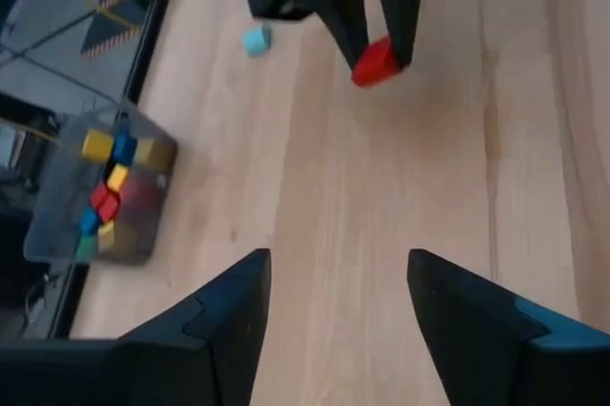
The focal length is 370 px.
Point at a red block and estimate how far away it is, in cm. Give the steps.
Position in the image: (376, 67)
Opposite edges: (353, 74), (393, 54)
Size in pixels = sqrt((393 - 353)**2 + (74 - 54)**2) = 45 px
Actual size ~ 3.1 cm
Depth = focal length * actual size / size in pixels = 370 * 3.1 / 45 = 25.5 cm
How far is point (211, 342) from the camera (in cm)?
6.1
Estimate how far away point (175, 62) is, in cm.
55.7
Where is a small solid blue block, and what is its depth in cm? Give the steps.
Position in the image: (256, 37)
Opposite edges: (252, 28), (264, 52)
Size in pixels = sqrt((264 - 252)**2 + (52 - 28)**2) = 27 px
Actual size ~ 3.4 cm
Depth = focal length * actual size / size in pixels = 370 * 3.4 / 27 = 46.6 cm
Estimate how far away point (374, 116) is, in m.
0.340
